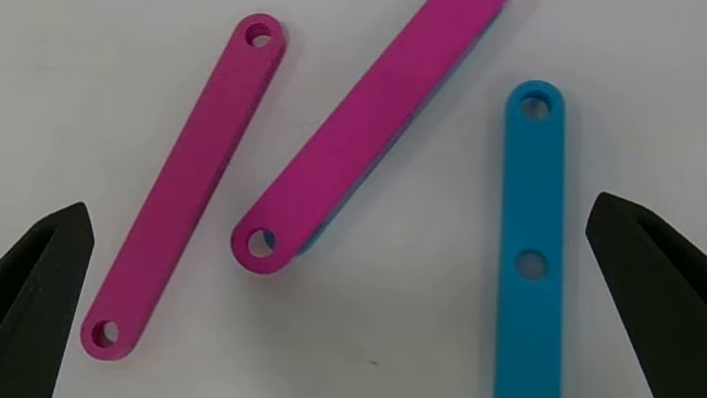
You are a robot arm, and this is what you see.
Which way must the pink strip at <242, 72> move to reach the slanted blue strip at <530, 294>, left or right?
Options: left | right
right

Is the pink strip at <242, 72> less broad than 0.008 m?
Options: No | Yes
No

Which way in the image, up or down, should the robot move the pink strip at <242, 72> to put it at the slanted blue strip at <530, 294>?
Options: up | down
down

